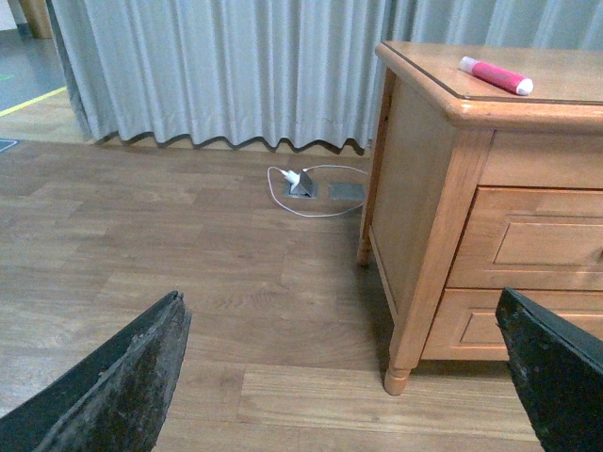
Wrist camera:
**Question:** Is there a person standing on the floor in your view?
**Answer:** No, there is no person in view.

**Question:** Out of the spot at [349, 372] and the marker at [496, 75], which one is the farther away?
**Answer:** The spot at [349, 372] is further away.

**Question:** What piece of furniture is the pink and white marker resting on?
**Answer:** the wooden dresser

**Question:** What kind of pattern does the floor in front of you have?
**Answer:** wood-grain planks

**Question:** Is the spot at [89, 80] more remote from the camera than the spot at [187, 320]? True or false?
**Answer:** True

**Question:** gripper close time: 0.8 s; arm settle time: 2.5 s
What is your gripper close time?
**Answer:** My gripper close time is 0.8 s.

